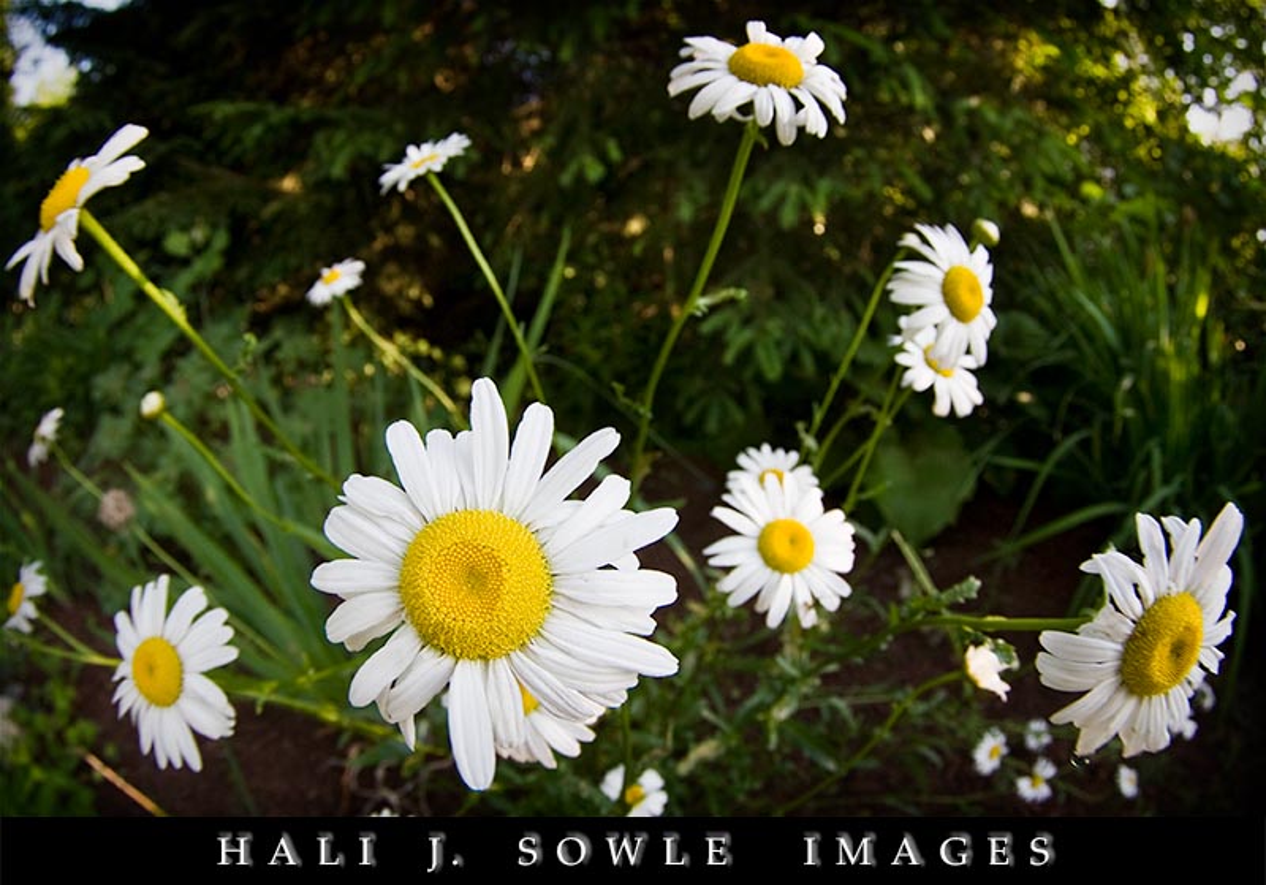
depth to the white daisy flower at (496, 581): 8.0 inches
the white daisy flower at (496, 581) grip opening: 2.2 inches
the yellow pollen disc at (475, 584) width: 0.9 inches
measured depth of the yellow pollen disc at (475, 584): 8.0 inches
